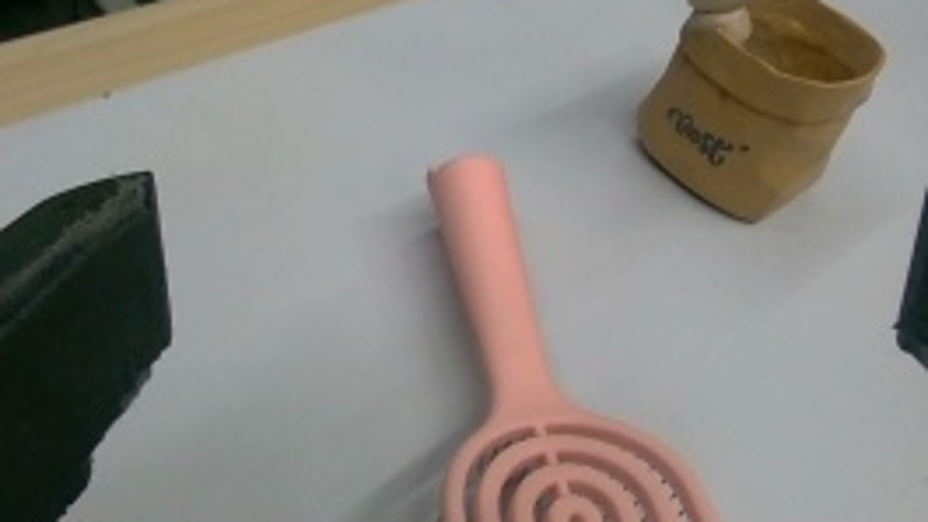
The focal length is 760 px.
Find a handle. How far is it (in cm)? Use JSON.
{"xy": [467, 180], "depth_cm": 28.5}
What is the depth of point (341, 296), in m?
0.28
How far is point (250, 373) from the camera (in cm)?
25.5
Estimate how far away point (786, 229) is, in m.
0.34
